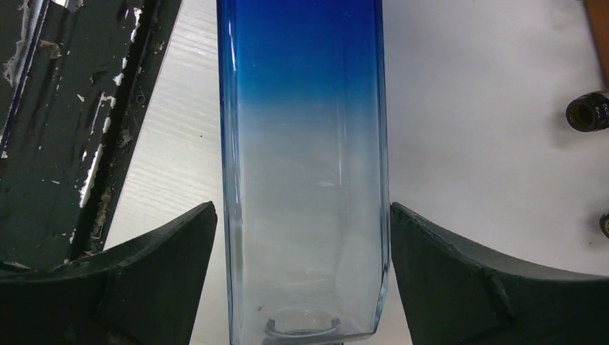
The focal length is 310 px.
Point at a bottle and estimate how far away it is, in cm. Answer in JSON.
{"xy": [589, 108], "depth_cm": 22.7}
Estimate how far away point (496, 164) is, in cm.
25.7
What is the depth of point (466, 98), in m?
0.252
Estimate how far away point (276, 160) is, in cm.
10.5
